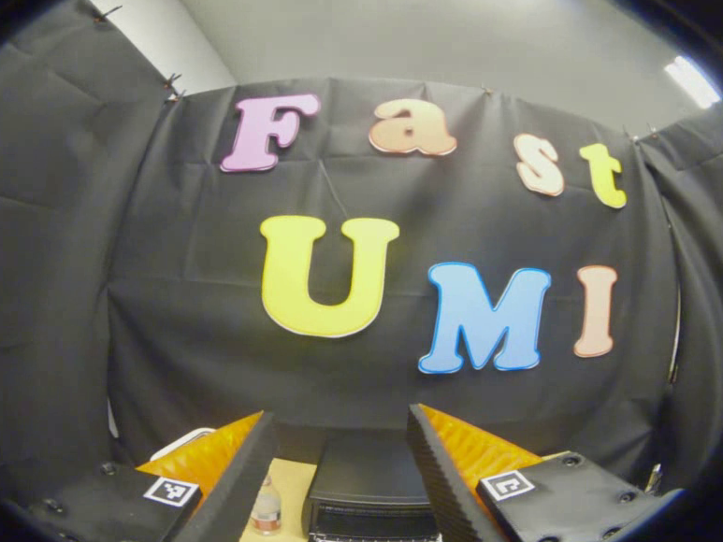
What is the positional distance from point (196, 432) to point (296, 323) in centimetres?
40.8

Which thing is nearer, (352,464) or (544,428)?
(352,464)

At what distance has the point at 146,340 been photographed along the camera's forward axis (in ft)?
2.27

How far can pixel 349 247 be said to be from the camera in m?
0.75

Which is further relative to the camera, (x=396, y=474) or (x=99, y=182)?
(x=99, y=182)

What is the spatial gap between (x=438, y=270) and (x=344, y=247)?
9.60 inches

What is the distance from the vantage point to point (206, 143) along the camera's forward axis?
78.6 cm

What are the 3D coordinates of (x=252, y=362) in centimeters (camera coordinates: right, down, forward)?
(-27.8, 26.7, 69.9)

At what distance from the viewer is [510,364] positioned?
699 mm

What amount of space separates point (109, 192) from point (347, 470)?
1.07 m

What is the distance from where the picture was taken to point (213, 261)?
0.73 m

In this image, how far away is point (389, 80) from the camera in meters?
0.81

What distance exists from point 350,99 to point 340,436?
1.08 meters

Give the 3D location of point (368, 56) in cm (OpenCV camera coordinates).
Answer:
(10.7, -180.2, 167.0)

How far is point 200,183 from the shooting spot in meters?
0.77

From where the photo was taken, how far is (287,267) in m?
0.73

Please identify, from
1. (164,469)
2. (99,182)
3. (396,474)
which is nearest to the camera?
(164,469)

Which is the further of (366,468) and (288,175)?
(288,175)

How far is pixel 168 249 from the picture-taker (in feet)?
2.39

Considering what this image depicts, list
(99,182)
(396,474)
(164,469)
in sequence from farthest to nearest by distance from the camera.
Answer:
(99,182)
(396,474)
(164,469)

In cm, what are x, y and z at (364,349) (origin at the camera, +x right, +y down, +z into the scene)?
(0.9, 21.6, 70.7)

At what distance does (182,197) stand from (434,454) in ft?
3.06

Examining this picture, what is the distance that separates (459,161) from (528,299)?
0.47 m
